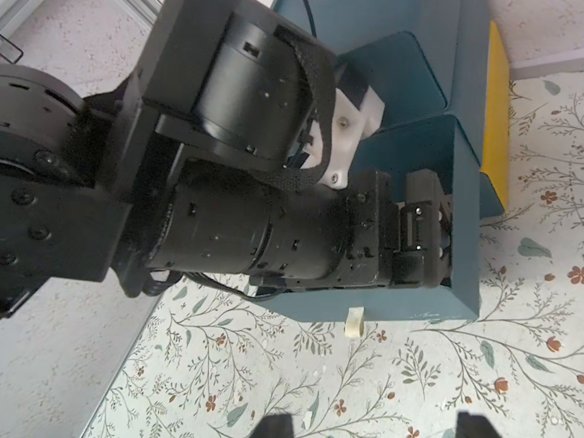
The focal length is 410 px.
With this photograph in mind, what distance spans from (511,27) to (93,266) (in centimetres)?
50.3

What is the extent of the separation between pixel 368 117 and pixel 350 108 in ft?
0.067

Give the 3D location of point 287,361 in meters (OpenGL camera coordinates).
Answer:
(-0.001, -0.153, -0.489)

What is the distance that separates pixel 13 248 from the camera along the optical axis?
0.540 ft

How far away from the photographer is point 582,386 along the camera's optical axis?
276mm

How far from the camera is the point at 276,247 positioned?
0.225 m

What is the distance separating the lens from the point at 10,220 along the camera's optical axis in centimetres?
16.0

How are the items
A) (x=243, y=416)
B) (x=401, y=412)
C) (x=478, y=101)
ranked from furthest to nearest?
(x=243, y=416) → (x=401, y=412) → (x=478, y=101)

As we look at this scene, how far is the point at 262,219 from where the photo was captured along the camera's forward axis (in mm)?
218

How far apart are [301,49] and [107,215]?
98 millimetres

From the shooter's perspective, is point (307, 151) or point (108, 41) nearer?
point (307, 151)

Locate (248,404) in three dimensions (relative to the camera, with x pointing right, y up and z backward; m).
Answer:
(-0.045, -0.199, -0.498)

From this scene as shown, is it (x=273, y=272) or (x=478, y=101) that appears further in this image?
(x=478, y=101)

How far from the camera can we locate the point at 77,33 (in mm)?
721

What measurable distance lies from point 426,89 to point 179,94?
18.3 cm

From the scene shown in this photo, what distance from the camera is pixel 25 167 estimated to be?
0.159m

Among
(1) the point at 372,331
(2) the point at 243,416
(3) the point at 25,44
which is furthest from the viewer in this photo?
(3) the point at 25,44

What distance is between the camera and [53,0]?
698mm

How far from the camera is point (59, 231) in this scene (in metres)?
0.166

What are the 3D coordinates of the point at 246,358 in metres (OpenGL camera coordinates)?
(-0.051, -0.162, -0.538)

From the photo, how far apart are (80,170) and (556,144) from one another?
415 mm

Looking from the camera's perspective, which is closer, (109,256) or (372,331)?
(109,256)

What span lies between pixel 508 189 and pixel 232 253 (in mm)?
319
